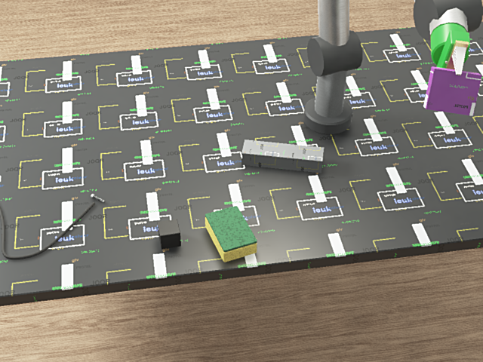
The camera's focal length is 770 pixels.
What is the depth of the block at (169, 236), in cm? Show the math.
Real size ≈ 5.4 cm
Endpoints: (167, 220), (171, 247)
Size in pixels = √((171 - 167)² + (247 - 220)²) = 27 px
Distance = focal length × real size / size in pixels = 770 × 5.4 / 27 = 154.0 cm
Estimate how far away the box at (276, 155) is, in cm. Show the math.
Real size ≈ 17.6 cm
Endpoints: (242, 152), (322, 160)
Size in pixels = √((322 - 242)² + (160 - 152)²) = 80 px
Distance = focal length × real size / size in pixels = 770 × 17.6 / 80 = 169.4 cm
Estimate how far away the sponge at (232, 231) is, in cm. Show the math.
Real size ≈ 7.7 cm
Endpoints: (213, 242), (248, 224)
Size in pixels = √((248 - 213)² + (242 - 224)²) = 39 px
Distance = focal length × real size / size in pixels = 770 × 7.7 / 39 = 152.0 cm
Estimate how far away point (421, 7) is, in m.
1.43
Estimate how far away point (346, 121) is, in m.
1.80
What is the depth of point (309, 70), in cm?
200.5
